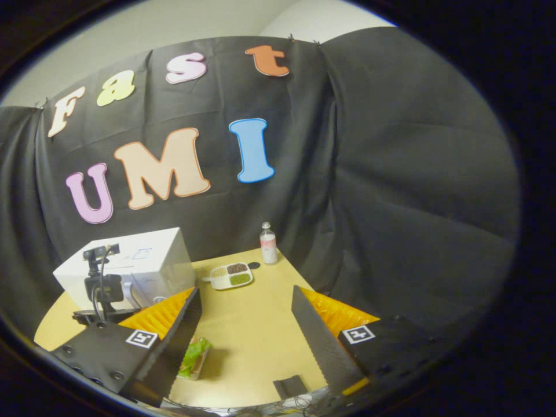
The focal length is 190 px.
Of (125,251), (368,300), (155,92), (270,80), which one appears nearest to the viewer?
(125,251)

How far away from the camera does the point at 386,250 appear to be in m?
0.679

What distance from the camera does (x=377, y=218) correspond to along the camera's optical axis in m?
0.703

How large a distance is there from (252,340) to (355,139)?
2.951ft

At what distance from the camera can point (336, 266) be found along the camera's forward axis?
982 millimetres

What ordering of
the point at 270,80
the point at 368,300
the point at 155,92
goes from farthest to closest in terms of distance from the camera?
the point at 368,300 → the point at 270,80 → the point at 155,92

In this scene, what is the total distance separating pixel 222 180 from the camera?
2.296 ft

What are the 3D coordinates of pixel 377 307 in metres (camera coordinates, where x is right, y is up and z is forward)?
(0.534, -0.547, 0.719)

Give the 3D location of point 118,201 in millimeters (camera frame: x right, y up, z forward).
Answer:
(-653, 40, 561)

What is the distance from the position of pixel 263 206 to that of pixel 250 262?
273 millimetres

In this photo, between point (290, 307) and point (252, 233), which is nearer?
point (290, 307)

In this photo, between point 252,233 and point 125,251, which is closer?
point 125,251

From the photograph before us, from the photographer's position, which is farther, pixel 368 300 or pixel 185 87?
pixel 368 300

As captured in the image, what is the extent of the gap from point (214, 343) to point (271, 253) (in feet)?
1.416

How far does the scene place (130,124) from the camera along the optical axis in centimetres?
49.4

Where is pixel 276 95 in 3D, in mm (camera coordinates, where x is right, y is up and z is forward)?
(19, 551, 665)

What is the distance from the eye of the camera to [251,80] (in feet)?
1.995

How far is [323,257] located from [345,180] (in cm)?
47.3

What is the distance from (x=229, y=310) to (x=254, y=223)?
1.419ft

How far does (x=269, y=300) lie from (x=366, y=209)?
0.566 meters

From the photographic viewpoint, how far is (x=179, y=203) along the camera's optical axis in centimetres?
66.1

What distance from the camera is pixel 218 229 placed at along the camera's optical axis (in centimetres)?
75.2

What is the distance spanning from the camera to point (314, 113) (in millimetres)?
725
